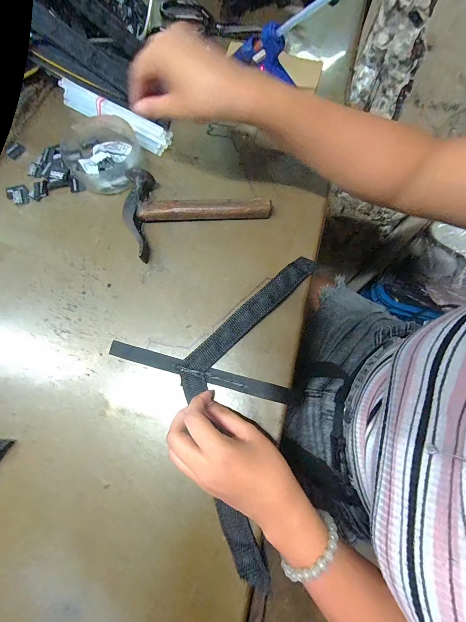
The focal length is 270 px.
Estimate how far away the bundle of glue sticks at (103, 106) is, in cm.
38.7
